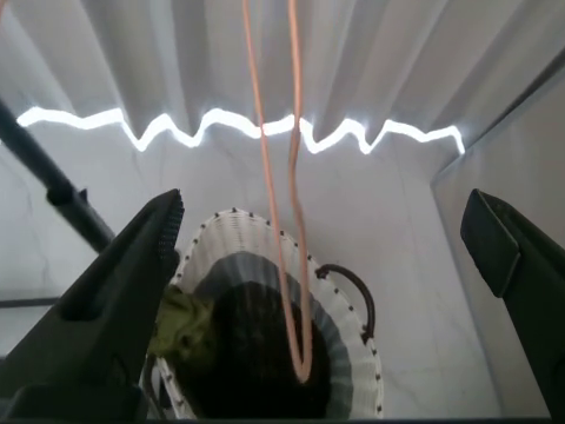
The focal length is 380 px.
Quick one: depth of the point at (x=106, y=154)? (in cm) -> 121.7 cm
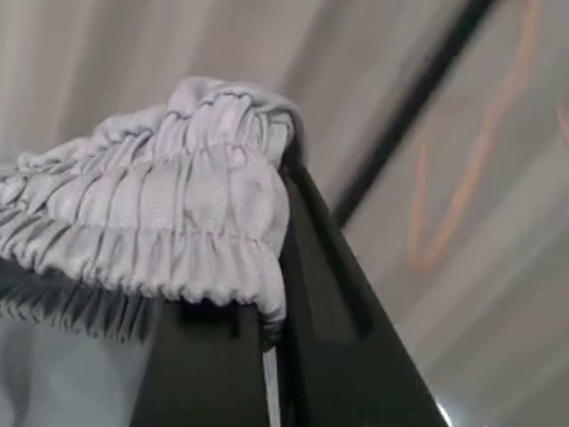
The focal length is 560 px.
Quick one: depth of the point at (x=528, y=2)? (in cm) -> 99.1 cm
